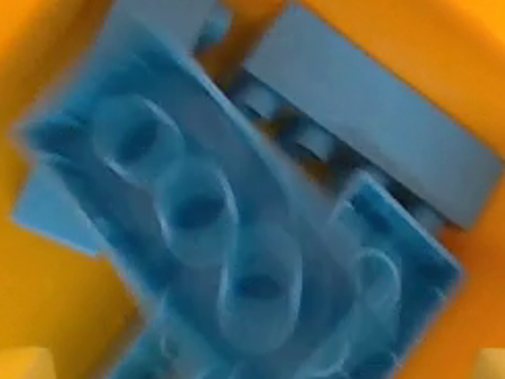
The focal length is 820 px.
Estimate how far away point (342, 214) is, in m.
0.16
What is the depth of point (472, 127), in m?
0.18
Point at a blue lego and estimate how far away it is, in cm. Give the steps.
Pixel: (354, 112)
Opposite edges: (254, 46), (476, 216)
Span in pixels = √((476 - 254)² + (216 - 46)²) = 280 px
Real span ≈ 6.1 cm
Depth = focal length · real span / span in pixels = 820 · 6.1 / 280 = 17.9 cm
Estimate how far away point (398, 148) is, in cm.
17.6
